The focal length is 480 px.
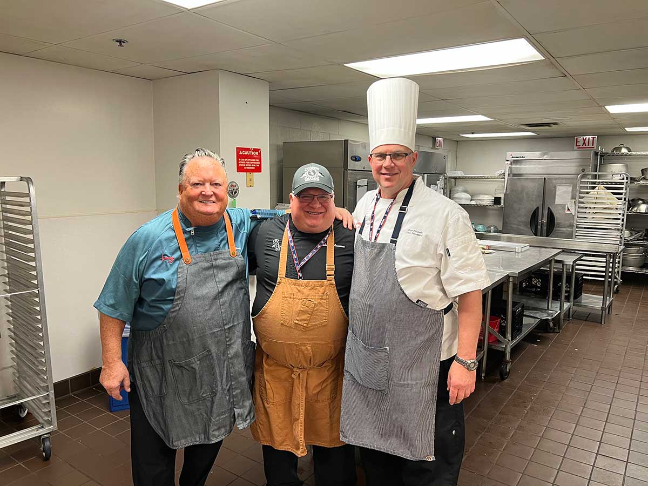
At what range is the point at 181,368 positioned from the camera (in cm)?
176

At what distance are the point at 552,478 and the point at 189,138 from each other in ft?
9.96

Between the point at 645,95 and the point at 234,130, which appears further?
the point at 645,95

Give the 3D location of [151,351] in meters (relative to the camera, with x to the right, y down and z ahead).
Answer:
(-0.63, 0.40, 1.76)

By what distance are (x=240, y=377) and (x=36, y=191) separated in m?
2.04

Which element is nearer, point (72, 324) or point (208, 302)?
point (208, 302)

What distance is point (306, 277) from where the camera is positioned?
1.81 m

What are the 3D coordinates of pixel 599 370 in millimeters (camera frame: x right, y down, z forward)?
(2225, 1033, 3887)

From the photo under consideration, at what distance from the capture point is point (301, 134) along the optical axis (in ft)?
17.4

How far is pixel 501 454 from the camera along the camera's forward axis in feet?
8.72

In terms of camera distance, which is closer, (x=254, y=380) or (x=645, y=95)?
(x=254, y=380)

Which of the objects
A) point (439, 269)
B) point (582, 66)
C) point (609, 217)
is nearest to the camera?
point (439, 269)

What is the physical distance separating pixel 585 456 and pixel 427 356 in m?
1.61

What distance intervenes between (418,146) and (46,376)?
5.93 meters

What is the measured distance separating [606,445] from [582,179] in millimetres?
5086

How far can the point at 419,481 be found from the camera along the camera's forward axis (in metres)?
1.82

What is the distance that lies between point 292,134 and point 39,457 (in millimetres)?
3693

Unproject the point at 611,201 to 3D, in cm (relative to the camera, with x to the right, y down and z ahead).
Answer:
(382, -55, 638)

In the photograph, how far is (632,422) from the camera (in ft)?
10.0

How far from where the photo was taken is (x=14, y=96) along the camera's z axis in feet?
9.29

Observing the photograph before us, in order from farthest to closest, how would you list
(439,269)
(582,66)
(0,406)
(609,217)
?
(609,217) → (582,66) → (0,406) → (439,269)

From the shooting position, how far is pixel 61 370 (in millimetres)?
3250

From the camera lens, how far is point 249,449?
2678 millimetres
